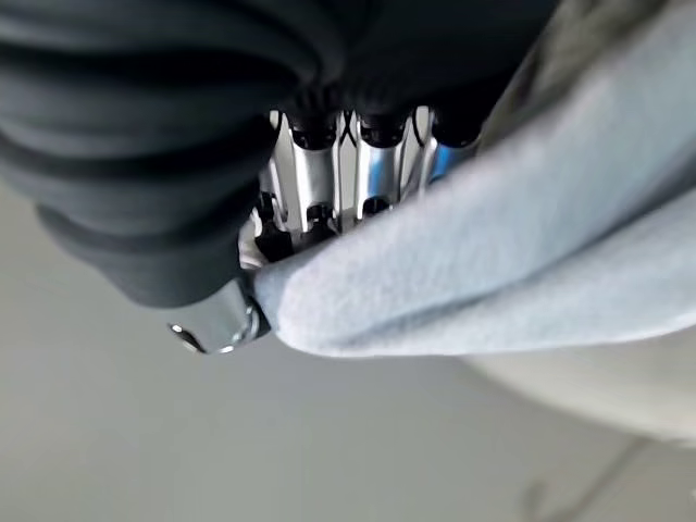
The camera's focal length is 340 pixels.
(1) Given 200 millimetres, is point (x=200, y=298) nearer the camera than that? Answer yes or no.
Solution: yes
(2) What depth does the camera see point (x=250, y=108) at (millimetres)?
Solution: 60 millimetres
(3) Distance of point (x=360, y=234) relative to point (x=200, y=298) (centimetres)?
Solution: 4.8 centimetres
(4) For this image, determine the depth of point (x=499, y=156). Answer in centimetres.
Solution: 8.0 centimetres
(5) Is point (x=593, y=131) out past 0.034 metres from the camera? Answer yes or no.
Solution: yes
